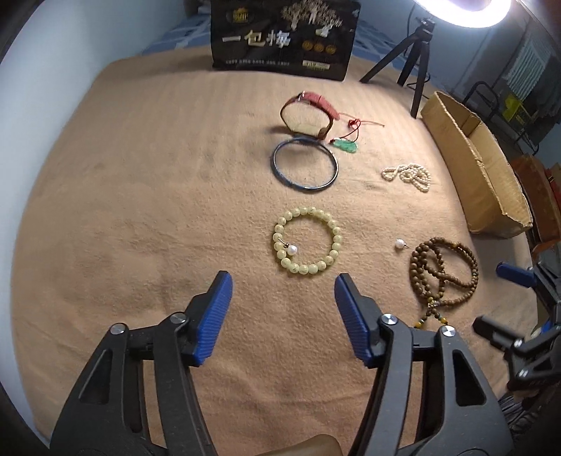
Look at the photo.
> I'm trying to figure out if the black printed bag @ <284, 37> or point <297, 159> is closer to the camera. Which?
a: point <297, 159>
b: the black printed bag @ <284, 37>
a
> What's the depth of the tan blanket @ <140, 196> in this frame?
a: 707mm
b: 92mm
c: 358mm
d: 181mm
d
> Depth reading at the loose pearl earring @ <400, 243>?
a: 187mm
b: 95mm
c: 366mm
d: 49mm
a
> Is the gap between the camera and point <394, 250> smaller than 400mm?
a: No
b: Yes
b
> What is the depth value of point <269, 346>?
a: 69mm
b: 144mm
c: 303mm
b
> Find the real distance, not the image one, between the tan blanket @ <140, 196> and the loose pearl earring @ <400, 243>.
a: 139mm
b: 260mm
b
